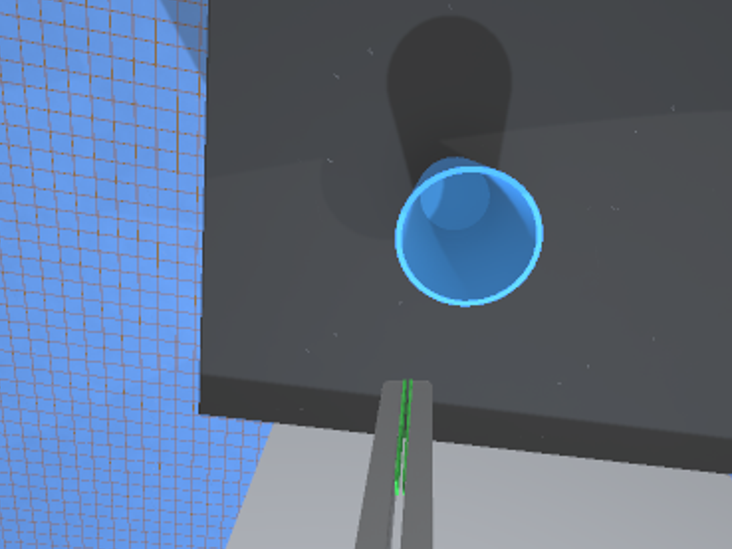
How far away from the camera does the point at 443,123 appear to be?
12.49 inches

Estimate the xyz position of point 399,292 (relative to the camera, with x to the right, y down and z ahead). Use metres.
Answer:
(0.027, 0.012, 0.367)

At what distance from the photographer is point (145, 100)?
3.823 ft

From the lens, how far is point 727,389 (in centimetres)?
37.7

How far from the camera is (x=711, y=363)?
0.369 m

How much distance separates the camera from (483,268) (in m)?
0.288

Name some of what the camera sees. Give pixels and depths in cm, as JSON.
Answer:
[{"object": "cup", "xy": [467, 232], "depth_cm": 33.3}]

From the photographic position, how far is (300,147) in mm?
332

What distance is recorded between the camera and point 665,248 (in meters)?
0.336

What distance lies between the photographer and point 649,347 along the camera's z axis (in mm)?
368
